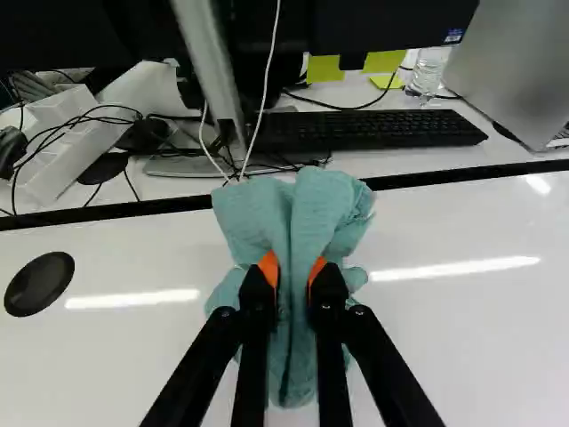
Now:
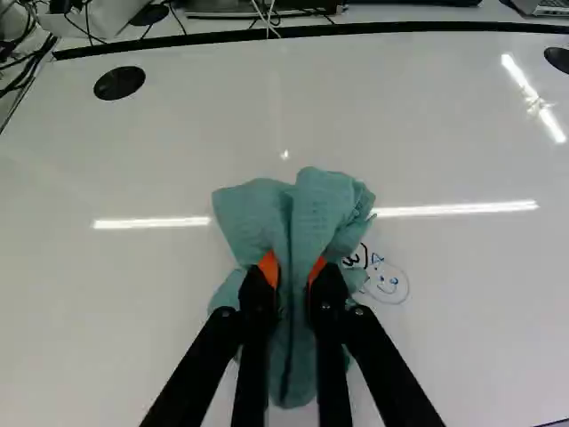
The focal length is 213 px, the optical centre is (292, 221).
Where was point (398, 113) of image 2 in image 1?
[414, 344]
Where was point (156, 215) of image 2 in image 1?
out of view
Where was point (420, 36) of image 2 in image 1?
[418, 194]
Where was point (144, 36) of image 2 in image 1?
[89, 202]
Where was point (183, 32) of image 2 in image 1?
[136, 197]
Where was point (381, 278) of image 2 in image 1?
out of view
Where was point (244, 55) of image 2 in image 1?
[204, 234]
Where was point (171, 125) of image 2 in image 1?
[82, 380]
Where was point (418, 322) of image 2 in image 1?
out of view
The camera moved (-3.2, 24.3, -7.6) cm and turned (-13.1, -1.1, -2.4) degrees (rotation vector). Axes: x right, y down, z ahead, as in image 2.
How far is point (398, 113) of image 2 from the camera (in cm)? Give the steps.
Match in image 1: (414, 344)
Lens distortion: small
Without the rotation = (414, 344) rotated by (13.1, 1.1, 2.4) degrees = (403, 291)
Shift in y = 291 - 113 = 178 px
Pixels from centre = 291 - 221 = 70 px
Depth = (focal length * move down - pixels from centre * move ahead) / shift = (213 * 24.3 - 70 * (-7.6)) / 178 = (5175.9 - (-532)) / 178 = 5707.9 / 178 = 32.1 cm
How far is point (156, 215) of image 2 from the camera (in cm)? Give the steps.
Match in image 1: out of view, so can't triangulate
Depth by eye ~ 25.5 cm
